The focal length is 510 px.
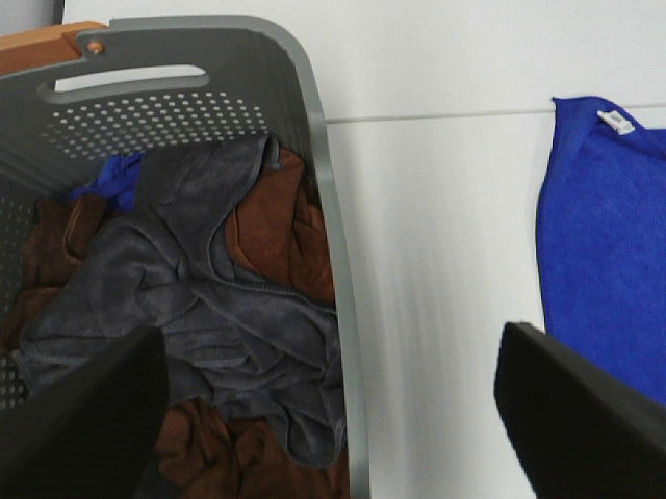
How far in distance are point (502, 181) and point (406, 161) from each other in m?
0.090

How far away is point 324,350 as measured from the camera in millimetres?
408

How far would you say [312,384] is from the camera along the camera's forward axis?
1.334 feet

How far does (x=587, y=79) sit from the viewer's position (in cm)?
49.9

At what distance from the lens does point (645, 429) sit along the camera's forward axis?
75 mm

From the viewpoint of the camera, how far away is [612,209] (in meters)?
0.465

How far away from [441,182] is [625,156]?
16.9 centimetres

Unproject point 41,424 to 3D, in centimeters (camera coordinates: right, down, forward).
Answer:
(-4.3, 2.9, 7.7)

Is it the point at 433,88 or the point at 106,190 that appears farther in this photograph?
the point at 433,88

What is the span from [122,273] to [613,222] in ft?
1.370

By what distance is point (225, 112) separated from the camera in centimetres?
40.2

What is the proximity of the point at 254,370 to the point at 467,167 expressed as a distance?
0.264 meters

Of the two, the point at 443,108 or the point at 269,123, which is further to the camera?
the point at 443,108

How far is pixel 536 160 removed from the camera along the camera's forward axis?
18.94 inches

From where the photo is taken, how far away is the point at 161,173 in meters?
0.431

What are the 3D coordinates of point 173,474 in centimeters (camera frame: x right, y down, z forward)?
(-11.5, 18.0, 37.7)

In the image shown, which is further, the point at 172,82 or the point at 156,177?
the point at 156,177

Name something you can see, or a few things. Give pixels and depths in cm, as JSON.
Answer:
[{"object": "grey cloth", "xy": [199, 313], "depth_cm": 40.3}, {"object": "brown cloth", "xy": [286, 234], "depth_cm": 40.8}]
